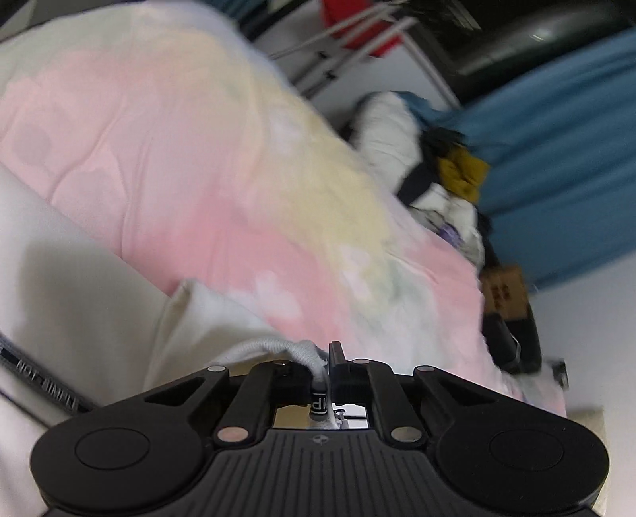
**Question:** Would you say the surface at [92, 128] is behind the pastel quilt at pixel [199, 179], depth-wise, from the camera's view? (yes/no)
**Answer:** No

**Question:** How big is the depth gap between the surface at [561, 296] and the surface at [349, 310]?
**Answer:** Around 1187 mm

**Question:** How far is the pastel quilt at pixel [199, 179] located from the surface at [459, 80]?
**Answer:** Around 1550 mm

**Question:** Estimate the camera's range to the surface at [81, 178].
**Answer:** Around 155 mm

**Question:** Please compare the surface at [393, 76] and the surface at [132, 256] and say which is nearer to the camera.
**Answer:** The surface at [132, 256]

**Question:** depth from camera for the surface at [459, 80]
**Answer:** Around 1182 mm

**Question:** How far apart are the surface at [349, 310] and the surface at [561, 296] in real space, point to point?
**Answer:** Around 1972 mm

